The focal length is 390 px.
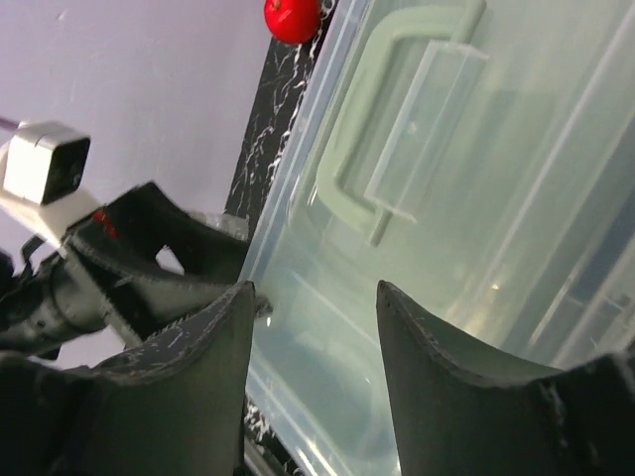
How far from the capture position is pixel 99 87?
0.543m

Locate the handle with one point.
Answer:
(349, 125)

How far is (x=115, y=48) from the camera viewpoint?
21.17 inches

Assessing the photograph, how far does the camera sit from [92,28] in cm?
51.4

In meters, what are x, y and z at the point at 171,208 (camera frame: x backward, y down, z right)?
(-0.300, -0.026, -0.116)

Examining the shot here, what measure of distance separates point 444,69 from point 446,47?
10 millimetres

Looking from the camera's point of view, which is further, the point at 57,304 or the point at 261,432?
the point at 261,432

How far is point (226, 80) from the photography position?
65.4 cm

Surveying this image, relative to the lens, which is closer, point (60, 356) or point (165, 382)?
point (165, 382)

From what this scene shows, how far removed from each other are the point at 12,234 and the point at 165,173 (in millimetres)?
230

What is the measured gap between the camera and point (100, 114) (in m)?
0.556

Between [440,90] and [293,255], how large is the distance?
128 mm

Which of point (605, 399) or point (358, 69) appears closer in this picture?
point (605, 399)

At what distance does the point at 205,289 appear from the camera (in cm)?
23.4

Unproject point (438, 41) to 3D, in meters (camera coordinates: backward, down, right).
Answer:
(-0.181, -0.095, 0.055)

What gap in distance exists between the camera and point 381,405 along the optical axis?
0.188 m

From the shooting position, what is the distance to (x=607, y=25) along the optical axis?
138mm

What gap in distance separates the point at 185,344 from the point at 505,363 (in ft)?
0.217

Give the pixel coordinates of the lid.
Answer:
[476, 198]
